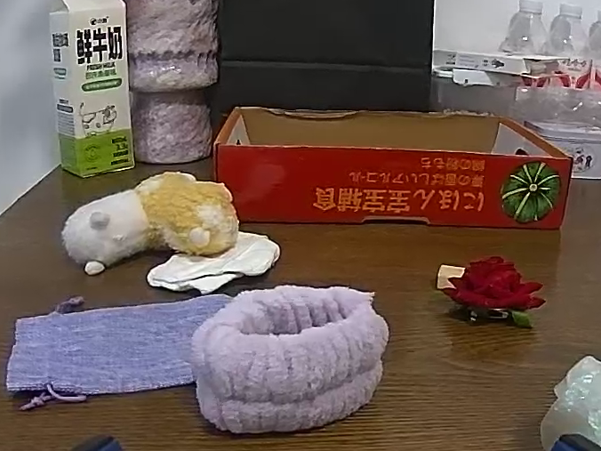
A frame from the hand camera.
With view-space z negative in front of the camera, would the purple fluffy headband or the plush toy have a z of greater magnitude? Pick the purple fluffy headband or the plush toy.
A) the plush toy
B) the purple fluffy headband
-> A)
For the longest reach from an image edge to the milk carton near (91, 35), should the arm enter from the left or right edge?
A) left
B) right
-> B)
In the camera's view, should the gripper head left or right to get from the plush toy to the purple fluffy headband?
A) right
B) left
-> A)
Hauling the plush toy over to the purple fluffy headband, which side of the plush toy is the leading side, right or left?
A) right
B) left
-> A)
